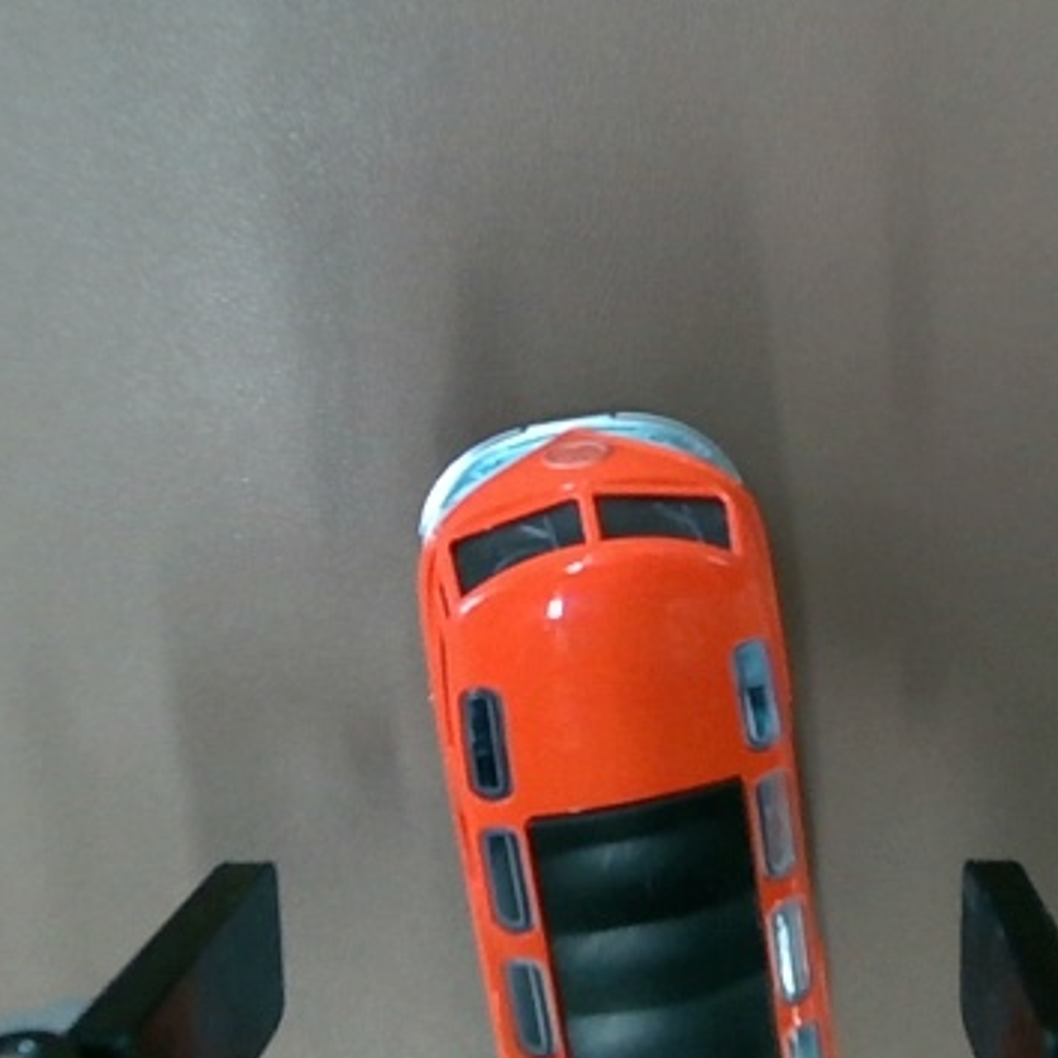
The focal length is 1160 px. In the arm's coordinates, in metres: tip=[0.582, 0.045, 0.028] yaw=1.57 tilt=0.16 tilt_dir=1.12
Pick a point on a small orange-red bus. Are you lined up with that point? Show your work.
Small orange-red bus: pixel (611, 688)
Where the gripper would land: (624, 884)
Offset right in the image ≈ -0.002 m
Offset up in the image ≈ 0.035 m
Image right, in the arm's axes = (cos(yaw), sin(yaw)) = (cos(1.57), sin(1.57)) = (0.001, 1.000)
Image up, in the arm's axes = (-sin(yaw), cos(yaw)) = (-1.000, 0.001)
Move = offset right × image right + offset up × image up = -0.002 × (0.001, 1.000) + 0.035 × (-1.000, 0.001) = (-0.035, -0.002) m
Target = tip + move = (0.582, 0.045) + (-0.035, -0.002) = (0.547, 0.043) m
Length of the move = √((-0.035)² + (-0.002)²) = 0.035 m
Lined up (within 0.02 m)? 0.035 ≥ 0.02, so no
